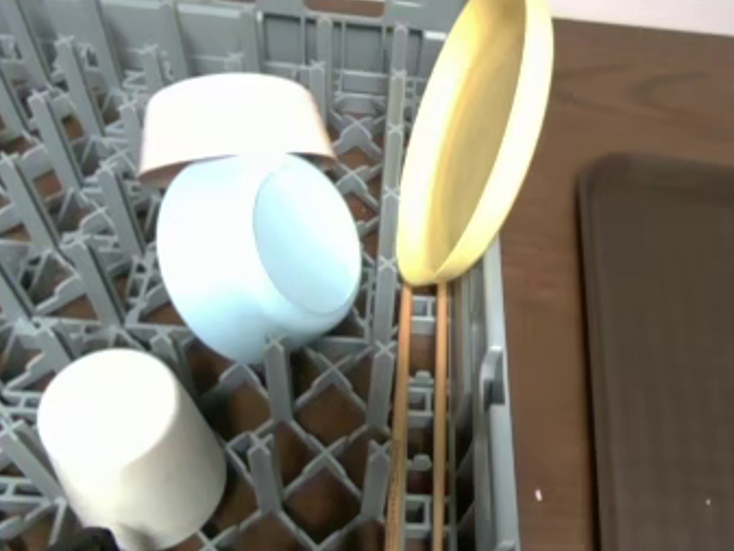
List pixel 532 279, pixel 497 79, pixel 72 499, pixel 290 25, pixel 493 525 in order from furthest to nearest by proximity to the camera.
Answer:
pixel 290 25, pixel 532 279, pixel 497 79, pixel 72 499, pixel 493 525

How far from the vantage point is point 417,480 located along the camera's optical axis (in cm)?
39.6

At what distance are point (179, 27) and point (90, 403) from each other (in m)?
0.36

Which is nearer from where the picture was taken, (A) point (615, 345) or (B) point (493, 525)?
(B) point (493, 525)

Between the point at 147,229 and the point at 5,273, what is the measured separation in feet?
0.33

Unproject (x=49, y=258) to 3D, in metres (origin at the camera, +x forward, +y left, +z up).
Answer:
(0.468, 0.198, 0.010)

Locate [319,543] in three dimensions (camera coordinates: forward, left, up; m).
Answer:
(0.372, 0.025, -0.143)

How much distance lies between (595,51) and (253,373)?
44.9 centimetres

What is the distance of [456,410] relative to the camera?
1.317 feet

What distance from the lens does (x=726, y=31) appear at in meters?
0.68

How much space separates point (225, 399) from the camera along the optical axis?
1.393 feet

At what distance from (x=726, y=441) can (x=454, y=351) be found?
0.600ft

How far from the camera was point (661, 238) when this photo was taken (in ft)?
1.70

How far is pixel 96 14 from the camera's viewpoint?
0.56 meters

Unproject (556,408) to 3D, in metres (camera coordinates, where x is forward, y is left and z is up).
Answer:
(0.431, -0.119, -0.084)

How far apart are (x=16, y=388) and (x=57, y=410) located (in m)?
0.13

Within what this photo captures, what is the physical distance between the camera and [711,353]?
45.9cm

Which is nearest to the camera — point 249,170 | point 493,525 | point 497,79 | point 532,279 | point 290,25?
point 493,525

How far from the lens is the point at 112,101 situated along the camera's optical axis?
56.9 cm

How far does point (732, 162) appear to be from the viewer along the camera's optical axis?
0.57 meters

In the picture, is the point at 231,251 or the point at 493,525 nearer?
the point at 493,525

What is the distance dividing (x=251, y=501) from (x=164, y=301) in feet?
0.46

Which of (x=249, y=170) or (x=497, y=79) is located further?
(x=497, y=79)
